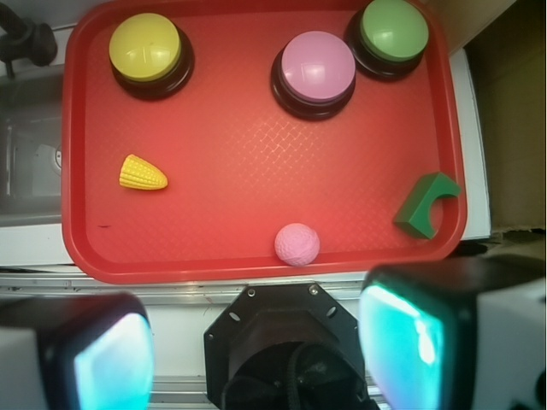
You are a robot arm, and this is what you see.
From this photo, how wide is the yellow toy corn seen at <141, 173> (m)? 0.027 m
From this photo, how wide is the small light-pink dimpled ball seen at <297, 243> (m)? 0.041 m
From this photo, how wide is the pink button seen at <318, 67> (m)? 0.070 m
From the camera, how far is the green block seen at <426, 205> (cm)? 25.7 cm
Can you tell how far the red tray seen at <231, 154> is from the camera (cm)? 28.8 cm
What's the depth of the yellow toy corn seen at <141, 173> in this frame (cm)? 26.3 cm
